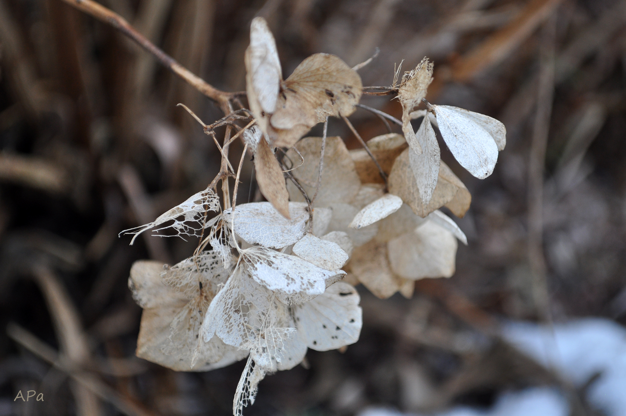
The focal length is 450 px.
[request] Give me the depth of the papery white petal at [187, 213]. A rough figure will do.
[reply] 11 centimetres
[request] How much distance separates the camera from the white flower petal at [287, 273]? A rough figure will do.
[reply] 10 centimetres
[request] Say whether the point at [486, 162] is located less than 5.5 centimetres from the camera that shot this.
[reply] No
